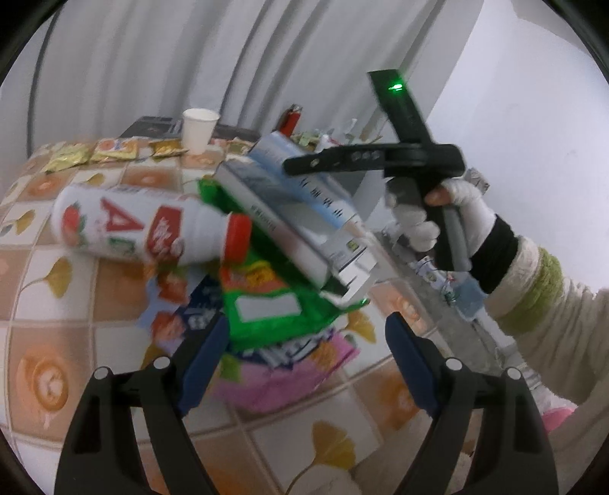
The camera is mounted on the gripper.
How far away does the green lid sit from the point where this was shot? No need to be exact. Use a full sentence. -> The camera can't see the green lid from here.
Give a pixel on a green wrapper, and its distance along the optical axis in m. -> (267, 308), 0.17 meters
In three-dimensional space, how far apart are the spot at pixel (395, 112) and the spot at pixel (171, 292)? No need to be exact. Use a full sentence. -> The direct distance between the spot at pixel (395, 112) and the spot at pixel (171, 292) works out to 0.24 meters.
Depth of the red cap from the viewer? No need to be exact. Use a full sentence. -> In camera coordinates, the red cap has a depth of 0.17 meters.
